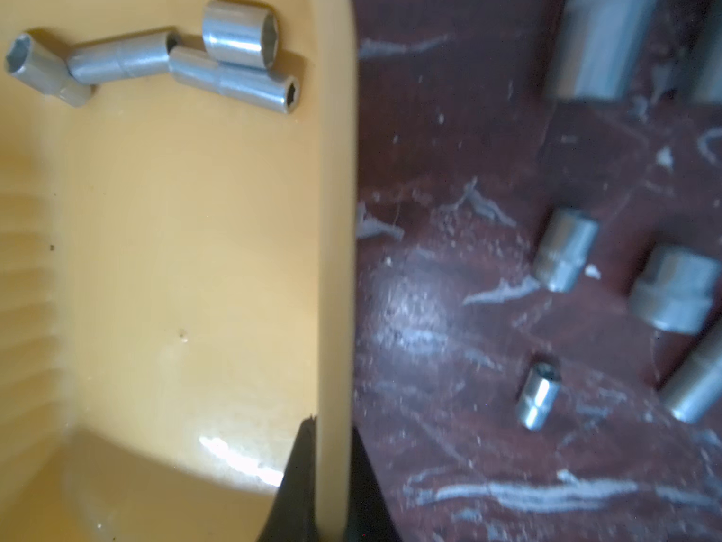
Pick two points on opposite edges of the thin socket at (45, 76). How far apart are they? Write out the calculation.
Physical span ≈ 1.4 cm
Opposite edges: (36, 90), (60, 57)
Apparent span = √((60 - 36)² + (90 - 57)²) = 41 px
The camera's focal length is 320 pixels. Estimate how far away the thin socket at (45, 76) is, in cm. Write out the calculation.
Distance = focal length × physical span / apparent span = 320 × 1.4 / 41 = 10.9 cm
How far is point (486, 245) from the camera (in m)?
0.13
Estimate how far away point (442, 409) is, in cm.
15.9
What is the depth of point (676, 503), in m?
0.15
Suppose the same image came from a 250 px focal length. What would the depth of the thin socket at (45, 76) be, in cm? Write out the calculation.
Distance = focal length × physical span / apparent span = 250 × 1.4 / 41 = 8.5 cm
